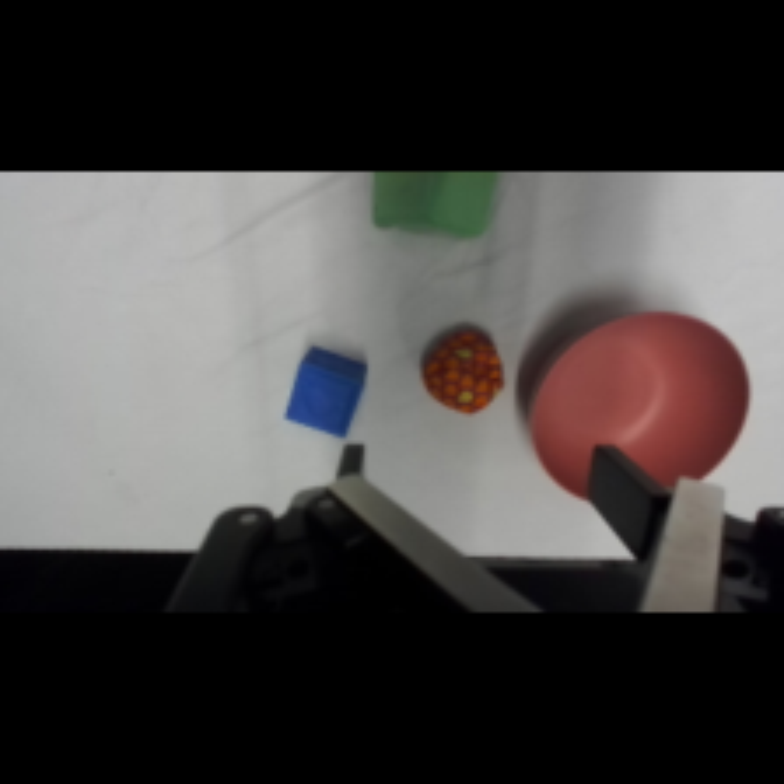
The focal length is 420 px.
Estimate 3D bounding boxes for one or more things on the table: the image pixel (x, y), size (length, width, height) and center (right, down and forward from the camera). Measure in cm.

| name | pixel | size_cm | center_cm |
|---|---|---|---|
| orange patterned ball | [463, 372] | [6.4, 6.1, 5.5] | [6.3, -2.2, 37.8] |
| blue block | [327, 390] | [6.0, 5.7, 5.2] | [-5.6, -0.4, 38.8] |

